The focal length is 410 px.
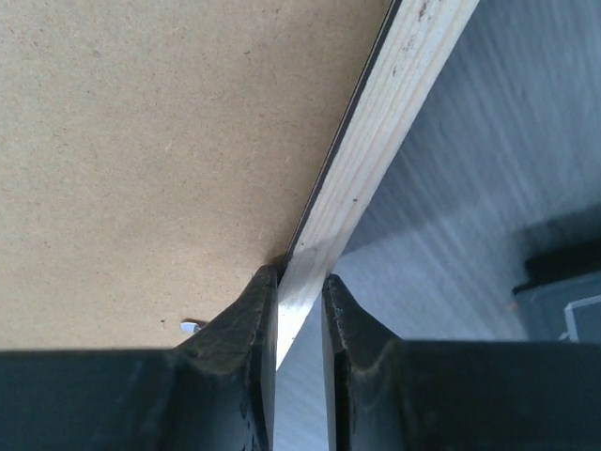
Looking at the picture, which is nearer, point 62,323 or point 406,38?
point 406,38

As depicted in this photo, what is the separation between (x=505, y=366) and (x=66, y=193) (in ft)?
0.487

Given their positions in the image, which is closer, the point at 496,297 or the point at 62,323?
the point at 496,297

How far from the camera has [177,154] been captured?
0.129m

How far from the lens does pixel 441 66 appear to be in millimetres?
100

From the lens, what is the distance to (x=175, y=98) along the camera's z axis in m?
0.116

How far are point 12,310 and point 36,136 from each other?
0.329 feet

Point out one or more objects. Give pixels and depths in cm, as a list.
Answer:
- board [104, 141]: 12.7 cm

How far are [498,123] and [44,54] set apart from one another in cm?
12.8

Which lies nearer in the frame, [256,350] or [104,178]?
[256,350]

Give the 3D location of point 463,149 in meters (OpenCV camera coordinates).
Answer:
(0.051, -0.023, 0.125)

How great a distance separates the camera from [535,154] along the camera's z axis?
0.406 ft

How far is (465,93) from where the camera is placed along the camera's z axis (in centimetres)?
11.4

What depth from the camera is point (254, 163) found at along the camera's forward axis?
0.130 metres

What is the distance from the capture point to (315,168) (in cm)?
13.0

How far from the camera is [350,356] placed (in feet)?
0.234

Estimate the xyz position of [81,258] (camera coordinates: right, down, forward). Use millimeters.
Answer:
(-87, 13, 162)
